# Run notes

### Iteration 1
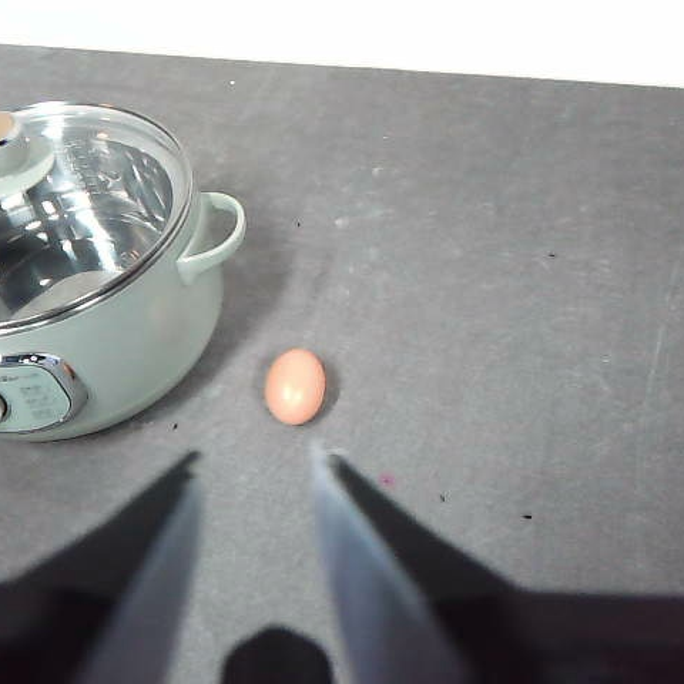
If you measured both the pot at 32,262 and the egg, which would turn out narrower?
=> egg
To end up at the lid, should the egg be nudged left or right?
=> left

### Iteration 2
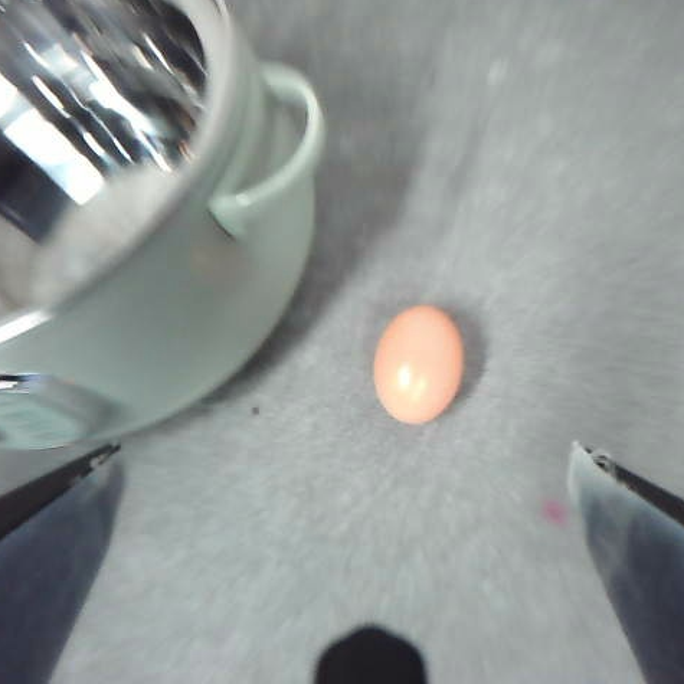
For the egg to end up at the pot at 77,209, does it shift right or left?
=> left
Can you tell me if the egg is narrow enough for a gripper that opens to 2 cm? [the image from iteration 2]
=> no
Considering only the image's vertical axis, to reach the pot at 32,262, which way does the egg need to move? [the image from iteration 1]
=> up
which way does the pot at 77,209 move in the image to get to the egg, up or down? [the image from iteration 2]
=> down
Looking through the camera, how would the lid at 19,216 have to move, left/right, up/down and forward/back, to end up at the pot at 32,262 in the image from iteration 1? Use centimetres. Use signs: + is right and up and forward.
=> 0.0, -3.3, 2.7
